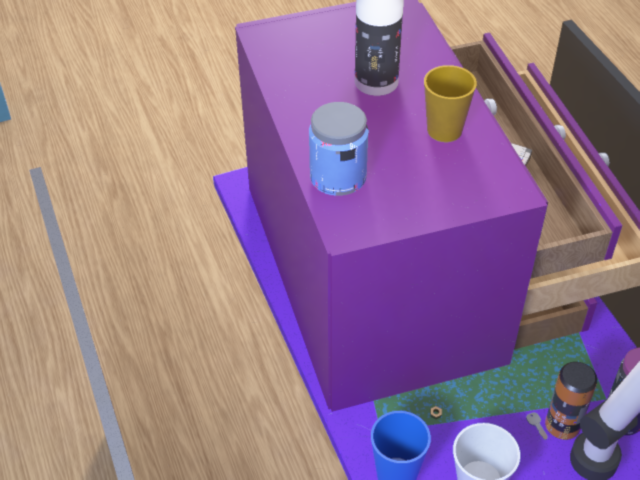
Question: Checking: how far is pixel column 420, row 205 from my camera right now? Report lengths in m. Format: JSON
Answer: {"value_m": 1.31}

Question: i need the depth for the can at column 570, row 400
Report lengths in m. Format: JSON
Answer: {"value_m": 1.41}

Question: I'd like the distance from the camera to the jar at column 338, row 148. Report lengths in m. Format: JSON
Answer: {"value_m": 1.26}

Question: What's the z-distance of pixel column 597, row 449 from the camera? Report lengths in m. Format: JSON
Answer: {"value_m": 1.40}

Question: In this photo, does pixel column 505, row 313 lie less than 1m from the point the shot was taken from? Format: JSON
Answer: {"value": false}

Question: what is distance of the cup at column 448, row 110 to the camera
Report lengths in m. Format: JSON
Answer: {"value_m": 1.34}

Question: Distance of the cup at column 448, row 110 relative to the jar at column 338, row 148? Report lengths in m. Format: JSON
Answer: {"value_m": 0.18}

